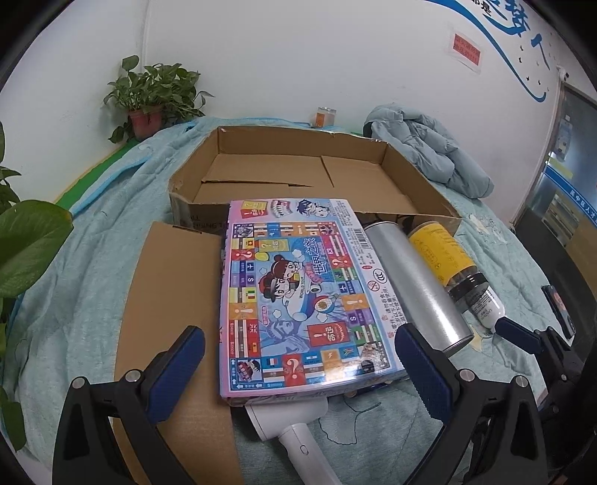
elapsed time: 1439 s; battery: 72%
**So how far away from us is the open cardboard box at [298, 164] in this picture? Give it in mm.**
The photo places the open cardboard box at [298, 164] at a depth of 512 mm.

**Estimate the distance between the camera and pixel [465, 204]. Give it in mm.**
The z-distance from the camera to pixel [465, 204] is 550 mm.

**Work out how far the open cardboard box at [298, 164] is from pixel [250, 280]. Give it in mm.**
From the open cardboard box at [298, 164] to pixel [250, 280] it is 424 mm.

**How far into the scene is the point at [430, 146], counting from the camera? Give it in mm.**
The point at [430, 146] appears at a camera distance of 587 mm.

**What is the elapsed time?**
The elapsed time is 1439 s.

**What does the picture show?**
A colourful board game box leans on an open cardboard box on a pale blue-green cloth, with cylindrical containers beside it, potted plants to the left and black gripper fingers in the foreground.

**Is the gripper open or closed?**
The gripper is open.

